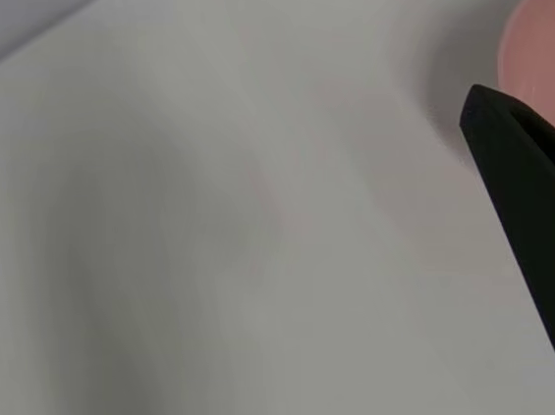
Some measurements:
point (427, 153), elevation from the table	0.0 cm.
